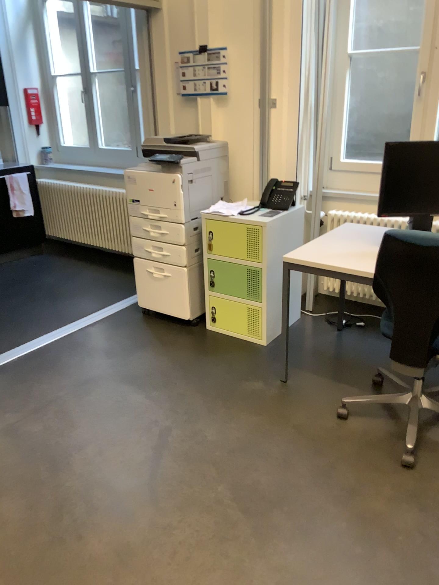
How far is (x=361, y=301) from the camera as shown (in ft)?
11.9

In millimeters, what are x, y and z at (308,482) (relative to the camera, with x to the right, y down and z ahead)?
(367, 800, 1977)

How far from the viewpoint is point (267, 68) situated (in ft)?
10.1

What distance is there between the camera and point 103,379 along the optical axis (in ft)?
9.07

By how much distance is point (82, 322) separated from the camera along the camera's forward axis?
346cm

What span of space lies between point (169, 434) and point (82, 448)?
0.40 meters

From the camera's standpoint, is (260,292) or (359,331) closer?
(260,292)

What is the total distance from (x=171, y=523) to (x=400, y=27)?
3.09m

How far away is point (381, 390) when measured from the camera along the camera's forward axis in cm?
247

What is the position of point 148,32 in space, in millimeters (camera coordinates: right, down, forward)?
(-517, -1879, 3584)

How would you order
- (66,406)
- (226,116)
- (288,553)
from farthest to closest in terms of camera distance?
(226,116) → (66,406) → (288,553)

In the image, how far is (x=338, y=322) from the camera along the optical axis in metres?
3.37

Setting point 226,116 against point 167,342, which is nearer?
point 167,342

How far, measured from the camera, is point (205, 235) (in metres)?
3.15

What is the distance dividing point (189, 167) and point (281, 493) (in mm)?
1985

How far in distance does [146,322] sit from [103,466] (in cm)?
146

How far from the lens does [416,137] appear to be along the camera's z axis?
10.3 ft

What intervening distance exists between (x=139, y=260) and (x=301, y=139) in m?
1.36

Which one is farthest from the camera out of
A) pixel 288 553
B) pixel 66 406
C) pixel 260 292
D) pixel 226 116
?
pixel 226 116

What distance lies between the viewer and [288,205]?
306 centimetres

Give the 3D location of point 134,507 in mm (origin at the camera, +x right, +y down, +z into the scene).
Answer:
(-324, 857, 1878)

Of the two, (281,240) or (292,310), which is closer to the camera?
(281,240)

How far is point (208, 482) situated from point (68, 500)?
0.56m
